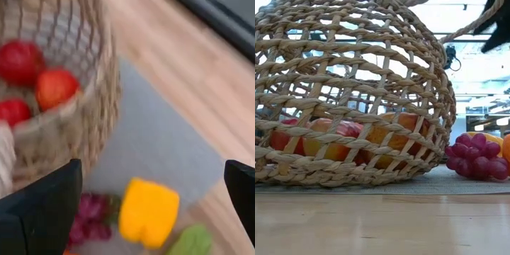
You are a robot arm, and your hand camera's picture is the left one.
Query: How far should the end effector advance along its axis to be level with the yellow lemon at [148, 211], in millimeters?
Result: Still 117 mm.
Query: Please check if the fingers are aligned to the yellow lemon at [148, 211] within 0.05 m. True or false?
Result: False.
